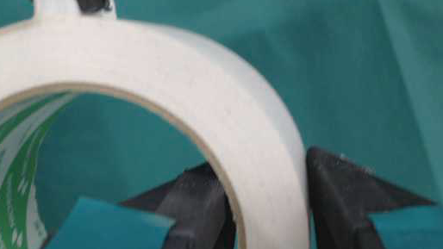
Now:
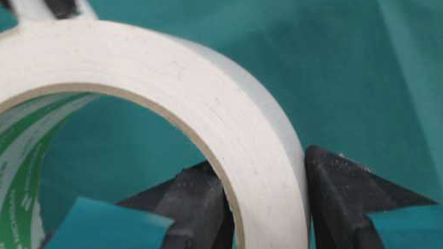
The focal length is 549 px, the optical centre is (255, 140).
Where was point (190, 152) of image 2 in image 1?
hidden
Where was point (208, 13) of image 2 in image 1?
[263, 18]
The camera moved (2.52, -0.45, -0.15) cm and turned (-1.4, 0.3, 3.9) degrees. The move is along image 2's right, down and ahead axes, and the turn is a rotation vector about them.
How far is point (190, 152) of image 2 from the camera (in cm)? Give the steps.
Match in image 1: hidden, so can't triangulate
Estimated depth ≈ 31.9 cm
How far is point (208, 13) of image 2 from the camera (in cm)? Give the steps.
Match in image 1: (263, 18)
Lens distortion: small
Without the rotation = (263, 18) rotated by (1.4, -0.3, -3.9) degrees = (251, 4)
Parallax in x = 251 - 208 = 43 px
Pixels from centre = 251 - 255 = -4 px
Depth = (focal length * move right - pixels from centre * move ahead) / parallax = (549 * 2.52 - (-4) * (-0.15)) / 43 = (1383.48 - 0.6) / 43 = 1382.88 / 43 = 32.2 cm
